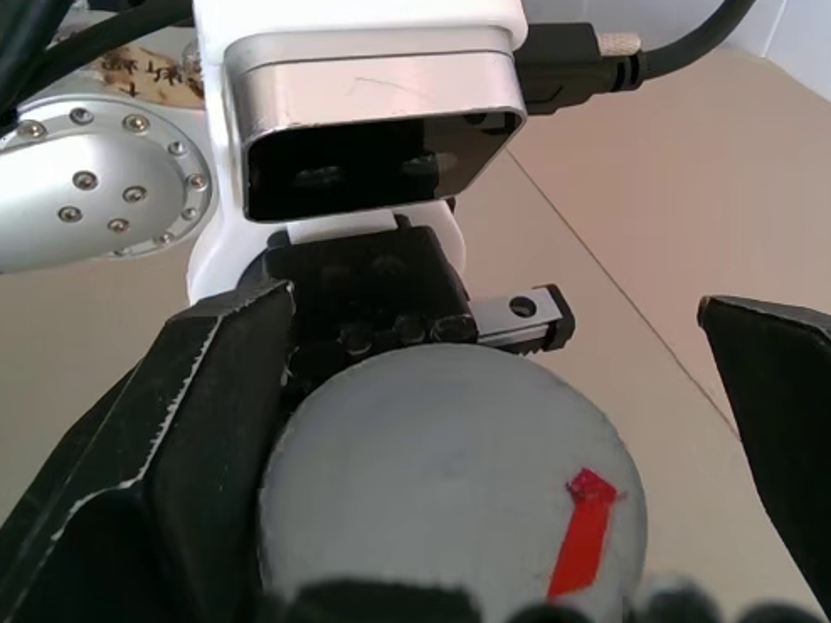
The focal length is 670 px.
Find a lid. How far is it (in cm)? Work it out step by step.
Position in the image: (453, 473)
Endpoints: (275, 452), (646, 519)
Size in the image = √((646 - 275)² + (519 - 452)²) = 377 px
Actual size ≈ 4.8 cm
Distance = focal length × actual size / size in the image = 670 × 4.8 / 377 = 8.5 cm
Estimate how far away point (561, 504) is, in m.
0.08
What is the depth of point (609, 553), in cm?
7.7
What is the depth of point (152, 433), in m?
0.06
